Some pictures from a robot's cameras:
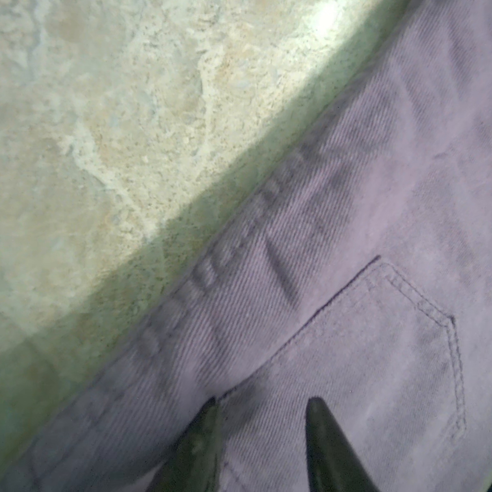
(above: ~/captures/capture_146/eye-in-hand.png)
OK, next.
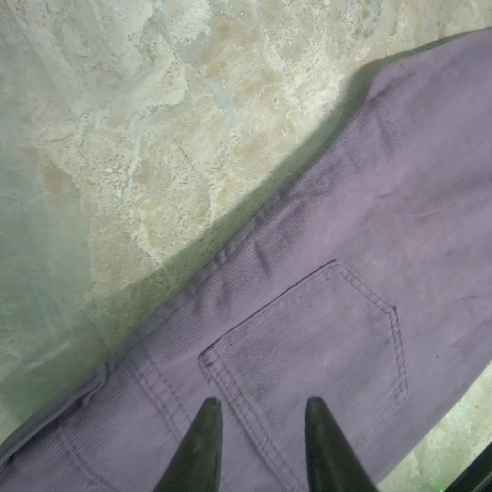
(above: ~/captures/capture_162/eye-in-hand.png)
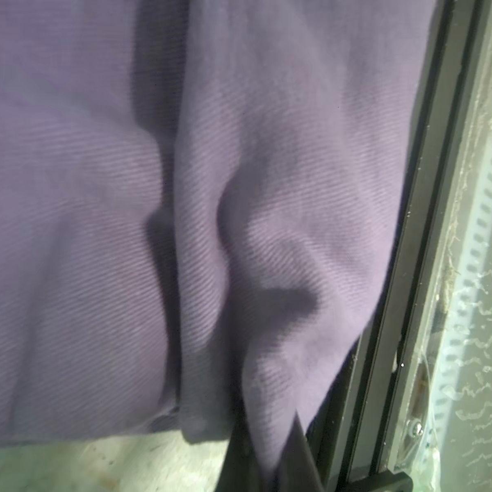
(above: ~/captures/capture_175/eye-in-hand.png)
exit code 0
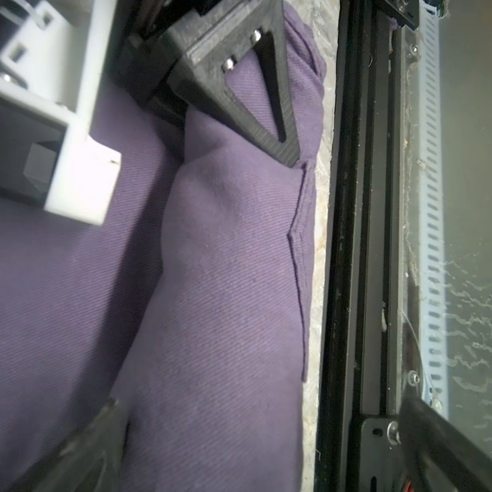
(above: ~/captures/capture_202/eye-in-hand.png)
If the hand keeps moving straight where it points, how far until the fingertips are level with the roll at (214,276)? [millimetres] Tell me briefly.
Approximately 40 millimetres.

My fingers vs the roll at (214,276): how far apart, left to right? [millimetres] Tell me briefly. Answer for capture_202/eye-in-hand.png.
Roughly 22 millimetres to the left for the roll at (214,276).

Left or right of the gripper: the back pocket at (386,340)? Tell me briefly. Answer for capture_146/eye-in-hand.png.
For the back pocket at (386,340), it's right.

